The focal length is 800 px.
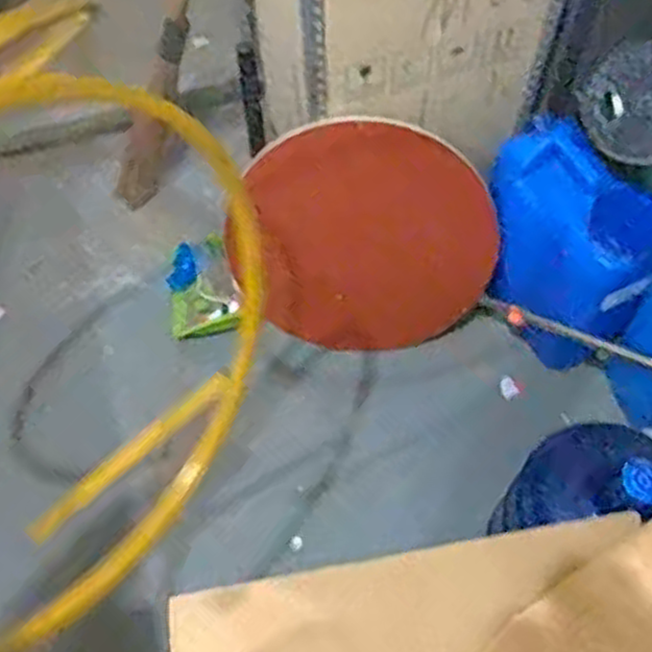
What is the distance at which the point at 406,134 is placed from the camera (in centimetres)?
137.0

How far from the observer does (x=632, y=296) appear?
1354mm

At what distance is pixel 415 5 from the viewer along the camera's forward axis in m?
1.172

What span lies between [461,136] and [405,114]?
5.44 inches

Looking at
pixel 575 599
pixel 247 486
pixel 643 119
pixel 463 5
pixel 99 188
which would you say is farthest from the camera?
pixel 99 188

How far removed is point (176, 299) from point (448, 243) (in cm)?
57.5

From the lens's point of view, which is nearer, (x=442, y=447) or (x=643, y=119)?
(x=643, y=119)

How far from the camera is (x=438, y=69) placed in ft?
4.240

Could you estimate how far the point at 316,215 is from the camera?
4.799 ft

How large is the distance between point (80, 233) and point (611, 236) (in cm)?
107.8

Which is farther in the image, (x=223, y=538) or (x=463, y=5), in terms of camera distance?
(x=223, y=538)

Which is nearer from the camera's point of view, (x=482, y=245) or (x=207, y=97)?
(x=482, y=245)

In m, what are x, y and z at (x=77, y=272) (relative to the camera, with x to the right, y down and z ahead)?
(-0.525, -0.113, 1.689)

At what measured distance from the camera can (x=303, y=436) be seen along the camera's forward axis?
152.4 centimetres

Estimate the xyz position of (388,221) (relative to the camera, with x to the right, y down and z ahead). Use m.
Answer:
(0.116, -0.193, 1.476)

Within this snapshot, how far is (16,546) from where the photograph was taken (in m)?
1.382

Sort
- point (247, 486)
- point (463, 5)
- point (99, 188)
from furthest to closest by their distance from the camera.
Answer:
point (99, 188), point (247, 486), point (463, 5)

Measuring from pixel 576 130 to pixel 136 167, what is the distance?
0.923 meters

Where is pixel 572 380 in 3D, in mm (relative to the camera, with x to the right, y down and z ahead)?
(455, 100, 1475)

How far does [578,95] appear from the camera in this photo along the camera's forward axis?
1.391 m

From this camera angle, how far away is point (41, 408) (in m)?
1.574

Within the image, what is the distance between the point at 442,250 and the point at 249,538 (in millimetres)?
638

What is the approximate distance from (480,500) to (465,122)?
688 mm
